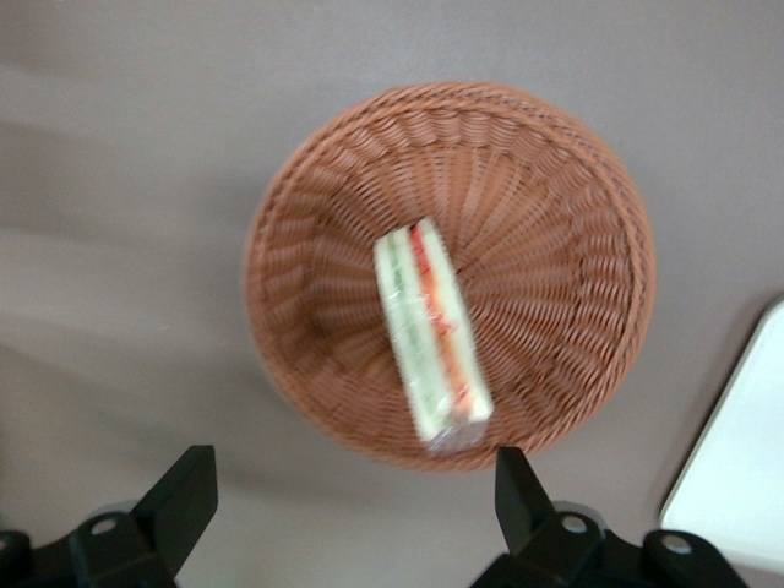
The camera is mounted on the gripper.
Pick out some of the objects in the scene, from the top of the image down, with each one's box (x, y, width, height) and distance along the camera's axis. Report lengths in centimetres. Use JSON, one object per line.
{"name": "brown wicker basket", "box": [246, 82, 408, 388], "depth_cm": 36.2}
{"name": "wrapped sandwich", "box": [374, 219, 118, 233], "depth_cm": 29.2}
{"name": "white rectangular tray", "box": [662, 300, 122, 272], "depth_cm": 44.6}

